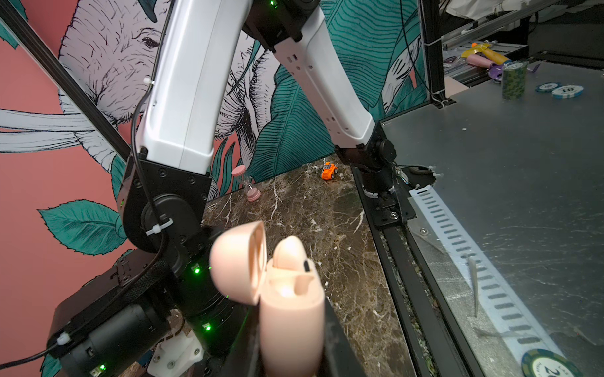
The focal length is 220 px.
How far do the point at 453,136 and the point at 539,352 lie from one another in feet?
1.332

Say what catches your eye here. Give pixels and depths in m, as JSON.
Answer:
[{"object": "beige-pink charging case", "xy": [289, 318], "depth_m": 0.062}]

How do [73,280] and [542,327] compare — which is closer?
[542,327]

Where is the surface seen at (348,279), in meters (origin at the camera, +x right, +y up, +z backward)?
(0.075, -0.136, -0.369)

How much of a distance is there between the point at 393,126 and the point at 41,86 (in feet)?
3.412

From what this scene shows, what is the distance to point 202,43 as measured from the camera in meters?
0.178

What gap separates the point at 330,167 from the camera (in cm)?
59.4

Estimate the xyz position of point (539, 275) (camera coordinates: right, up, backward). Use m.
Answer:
(0.277, -0.095, -0.280)

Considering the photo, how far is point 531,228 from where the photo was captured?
12.64 inches

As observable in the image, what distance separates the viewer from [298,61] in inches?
11.04

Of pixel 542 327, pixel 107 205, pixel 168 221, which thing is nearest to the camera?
pixel 168 221

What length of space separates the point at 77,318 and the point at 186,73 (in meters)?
0.187

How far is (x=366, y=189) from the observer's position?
1.552 feet

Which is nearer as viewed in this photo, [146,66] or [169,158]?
[169,158]

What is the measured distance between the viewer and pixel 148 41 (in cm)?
59.7

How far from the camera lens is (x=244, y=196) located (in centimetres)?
71.9

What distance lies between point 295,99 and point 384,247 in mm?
485

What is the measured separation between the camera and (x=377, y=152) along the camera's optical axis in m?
0.401
